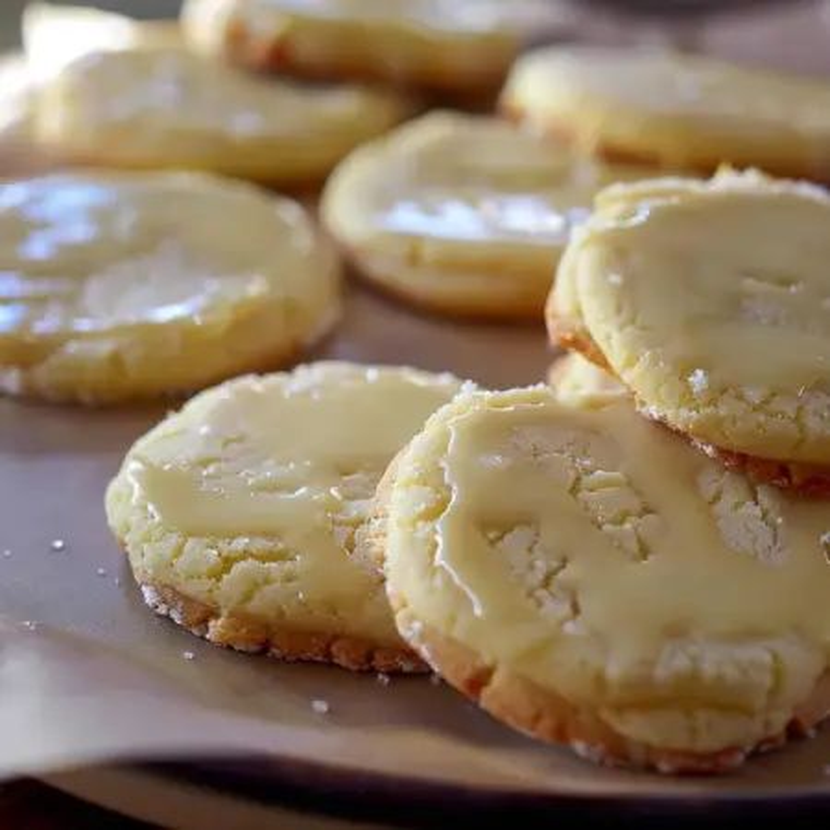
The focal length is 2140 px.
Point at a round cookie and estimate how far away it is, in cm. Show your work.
Location: (205, 117)
Edges: (39, 106), (397, 120)
Span in the image = sqrt((397 - 39)**2 + (120 - 106)**2) = 358 px
Actual span ~ 7.3 cm
Depth = focal length * actual span / span in the image = 2140 * 7.3 / 358 = 43.6 cm
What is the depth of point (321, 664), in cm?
31.8
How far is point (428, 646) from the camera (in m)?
0.300
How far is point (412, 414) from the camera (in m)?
0.343
